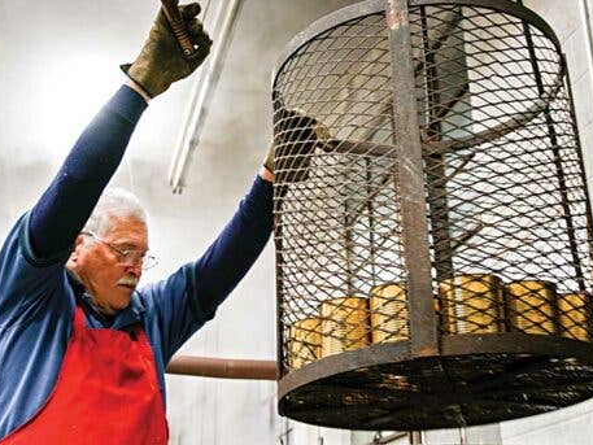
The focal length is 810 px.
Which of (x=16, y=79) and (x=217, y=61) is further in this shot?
(x=16, y=79)

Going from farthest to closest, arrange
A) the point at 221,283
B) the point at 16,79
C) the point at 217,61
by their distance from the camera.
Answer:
the point at 16,79 > the point at 217,61 > the point at 221,283

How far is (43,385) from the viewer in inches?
65.1

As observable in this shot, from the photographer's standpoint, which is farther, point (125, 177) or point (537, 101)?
point (125, 177)

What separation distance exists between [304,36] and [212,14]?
2474 millimetres

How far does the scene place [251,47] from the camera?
4.35 meters

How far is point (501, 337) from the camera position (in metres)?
1.19

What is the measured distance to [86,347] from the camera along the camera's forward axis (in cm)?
173

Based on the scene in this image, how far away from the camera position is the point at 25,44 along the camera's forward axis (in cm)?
441

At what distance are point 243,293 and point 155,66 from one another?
407 centimetres

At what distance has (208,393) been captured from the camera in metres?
6.60

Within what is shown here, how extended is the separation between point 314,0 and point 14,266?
2.70m

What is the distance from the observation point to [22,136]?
512cm

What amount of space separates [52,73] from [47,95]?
0.20 m

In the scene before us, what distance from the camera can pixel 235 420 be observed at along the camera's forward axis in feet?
20.0

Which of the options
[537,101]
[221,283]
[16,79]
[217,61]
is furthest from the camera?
[16,79]

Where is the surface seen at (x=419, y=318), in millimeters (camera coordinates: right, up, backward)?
(186, -145, -1205)

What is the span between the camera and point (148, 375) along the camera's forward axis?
5.83ft

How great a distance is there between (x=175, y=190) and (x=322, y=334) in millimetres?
3835

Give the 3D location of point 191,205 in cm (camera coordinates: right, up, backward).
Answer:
(-69, 11, -547)

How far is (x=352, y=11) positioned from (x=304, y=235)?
42cm

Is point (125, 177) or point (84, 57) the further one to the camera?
point (125, 177)

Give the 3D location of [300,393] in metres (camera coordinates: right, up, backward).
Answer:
(0.01, -0.30, -1.40)
